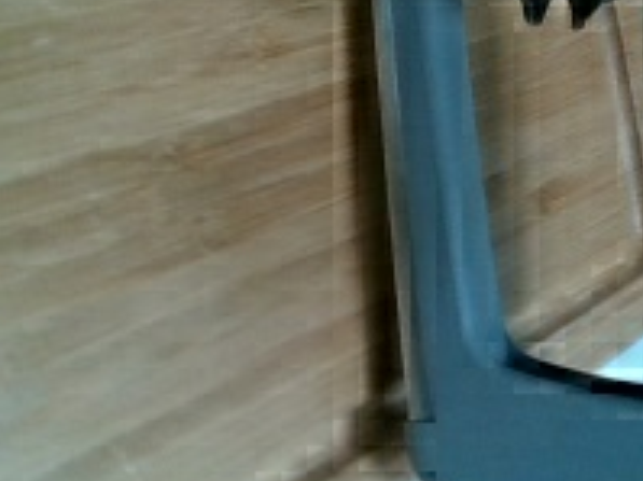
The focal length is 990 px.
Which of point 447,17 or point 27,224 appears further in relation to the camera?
point 447,17

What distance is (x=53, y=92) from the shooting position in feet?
0.515

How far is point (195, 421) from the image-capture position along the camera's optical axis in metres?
0.170

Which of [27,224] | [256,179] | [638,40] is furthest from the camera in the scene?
[638,40]

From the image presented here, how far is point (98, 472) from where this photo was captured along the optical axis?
0.524 feet

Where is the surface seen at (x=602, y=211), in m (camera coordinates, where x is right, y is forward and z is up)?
(0.068, 0.239, 0.007)

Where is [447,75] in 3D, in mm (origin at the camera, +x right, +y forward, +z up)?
(24, 184, 31)

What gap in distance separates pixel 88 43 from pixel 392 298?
0.076 metres

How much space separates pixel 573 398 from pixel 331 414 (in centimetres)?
4.5

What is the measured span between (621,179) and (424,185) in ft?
0.271

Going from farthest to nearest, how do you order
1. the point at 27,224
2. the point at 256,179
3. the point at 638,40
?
the point at 638,40
the point at 256,179
the point at 27,224

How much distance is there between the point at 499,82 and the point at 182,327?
9.5cm

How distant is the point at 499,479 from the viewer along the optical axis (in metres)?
0.177

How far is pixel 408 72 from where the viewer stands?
0.605 feet

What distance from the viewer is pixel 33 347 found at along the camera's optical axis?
6.06 inches

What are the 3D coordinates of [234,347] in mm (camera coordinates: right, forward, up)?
(-15, 175, -18)

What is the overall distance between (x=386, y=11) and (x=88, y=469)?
9.6 cm

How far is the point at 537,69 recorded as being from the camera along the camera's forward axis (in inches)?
8.96

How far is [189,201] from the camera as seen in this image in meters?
0.171

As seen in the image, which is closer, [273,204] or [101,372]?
[101,372]

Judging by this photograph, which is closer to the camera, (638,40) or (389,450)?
(389,450)

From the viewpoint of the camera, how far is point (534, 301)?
0.729ft

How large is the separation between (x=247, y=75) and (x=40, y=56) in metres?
0.038
